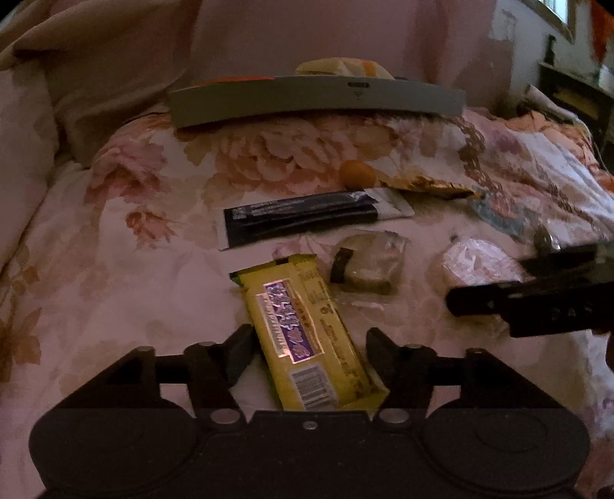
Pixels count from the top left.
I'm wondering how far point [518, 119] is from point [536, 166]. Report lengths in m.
0.469 metres

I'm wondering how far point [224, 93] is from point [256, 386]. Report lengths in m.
0.232 metres

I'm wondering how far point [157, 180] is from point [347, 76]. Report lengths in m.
0.210 metres

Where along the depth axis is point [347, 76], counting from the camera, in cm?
23.5 centimetres

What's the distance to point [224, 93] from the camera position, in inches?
8.4 inches

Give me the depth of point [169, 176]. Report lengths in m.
0.246 metres

